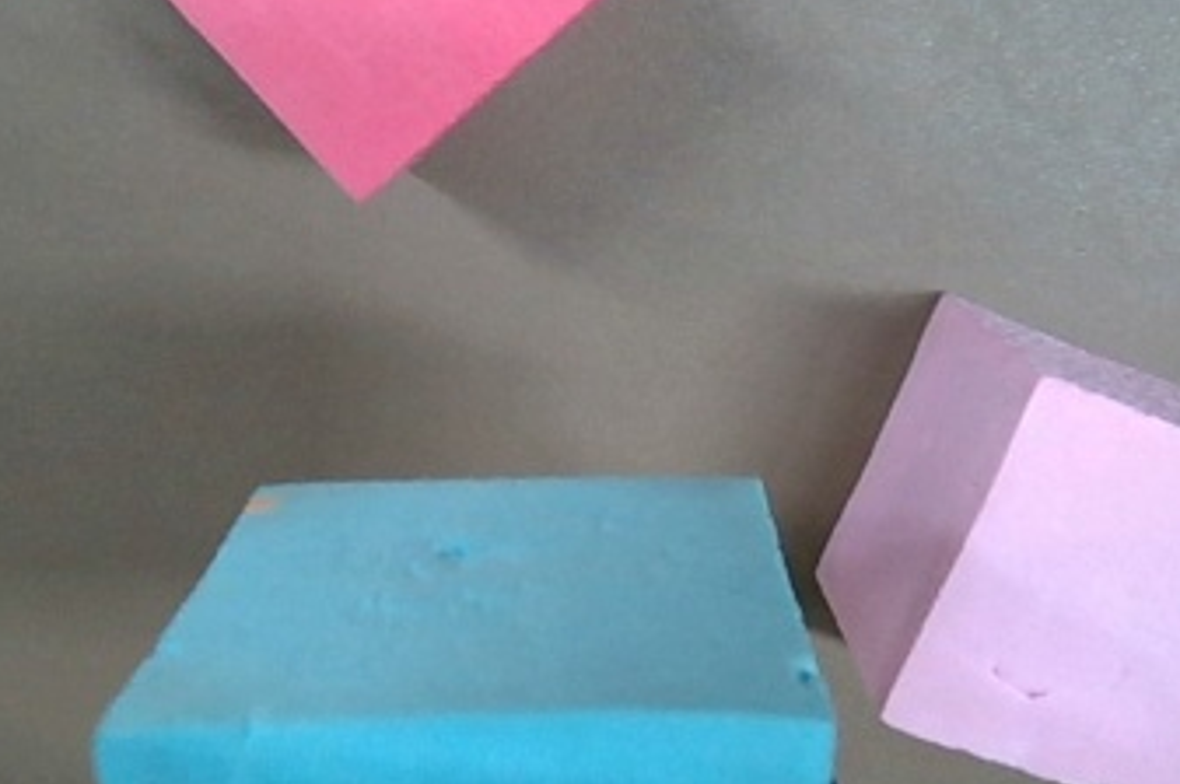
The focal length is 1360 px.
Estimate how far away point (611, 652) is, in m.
0.12
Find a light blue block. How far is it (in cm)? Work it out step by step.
Position in the image: (467, 757)
Endpoints: (99, 777), (831, 777)
Size in pixels = 831 - 99 = 732 px
Physical size ~ 6.1 cm
Distance = focal length * physical size / size in pixels = 1360 * 6.1 / 732 = 11.3 cm
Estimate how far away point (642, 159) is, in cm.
26.0
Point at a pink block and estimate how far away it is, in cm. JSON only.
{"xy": [1083, 568], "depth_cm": 21.3}
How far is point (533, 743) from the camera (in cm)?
11.2
